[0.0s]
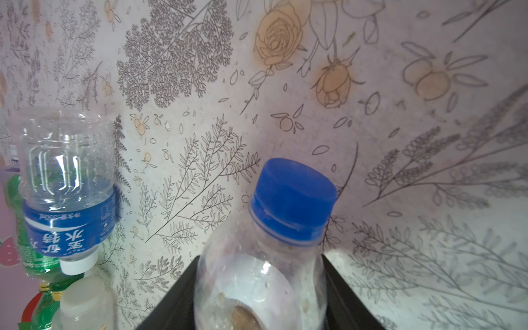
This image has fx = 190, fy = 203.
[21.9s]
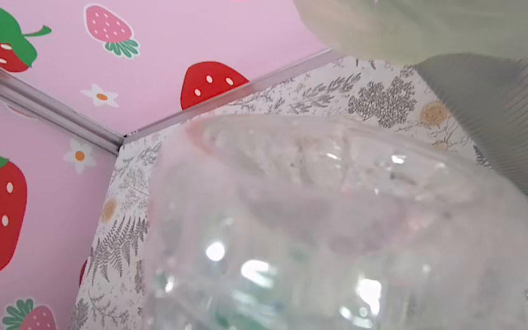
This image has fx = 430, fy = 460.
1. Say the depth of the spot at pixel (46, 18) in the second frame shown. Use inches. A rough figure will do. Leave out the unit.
24
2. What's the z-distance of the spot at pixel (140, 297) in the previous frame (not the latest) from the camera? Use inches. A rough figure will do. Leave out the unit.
9
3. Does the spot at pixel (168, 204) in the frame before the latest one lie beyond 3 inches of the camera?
Yes.
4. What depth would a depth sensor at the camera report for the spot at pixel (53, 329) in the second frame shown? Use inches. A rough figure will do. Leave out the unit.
29
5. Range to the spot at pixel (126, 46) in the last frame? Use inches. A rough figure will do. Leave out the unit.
25
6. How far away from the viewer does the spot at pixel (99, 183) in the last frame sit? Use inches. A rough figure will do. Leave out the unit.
34
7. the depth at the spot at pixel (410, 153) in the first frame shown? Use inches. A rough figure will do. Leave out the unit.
3
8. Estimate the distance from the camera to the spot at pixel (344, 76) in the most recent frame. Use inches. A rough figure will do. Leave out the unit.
21
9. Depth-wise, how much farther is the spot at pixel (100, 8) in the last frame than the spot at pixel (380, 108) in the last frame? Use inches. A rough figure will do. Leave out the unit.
5
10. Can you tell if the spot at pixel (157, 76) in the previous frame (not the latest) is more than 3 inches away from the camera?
Yes.
